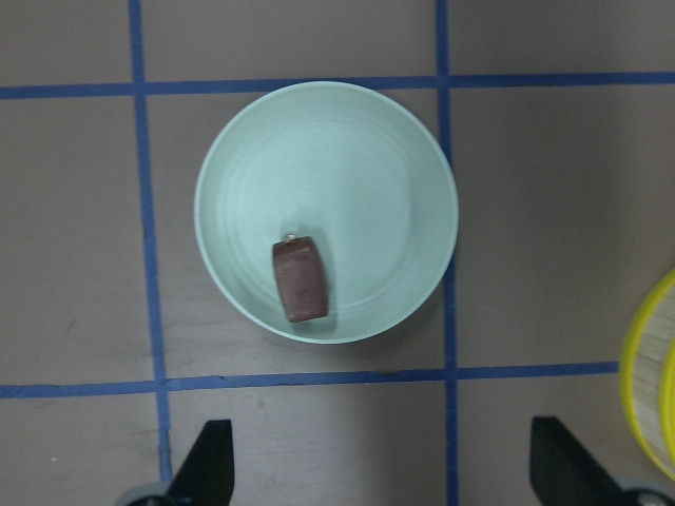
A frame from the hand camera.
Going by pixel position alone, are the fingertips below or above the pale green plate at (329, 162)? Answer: The fingertips appear below the pale green plate at (329, 162) in the picture.
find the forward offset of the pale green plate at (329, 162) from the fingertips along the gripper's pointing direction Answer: I'd say 9.6 in.
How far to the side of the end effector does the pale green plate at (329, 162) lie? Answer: From here, 0.8 in to the left.
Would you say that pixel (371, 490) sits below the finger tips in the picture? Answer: Yes.
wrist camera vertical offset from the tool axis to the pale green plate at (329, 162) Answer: You need 4.2 in up.
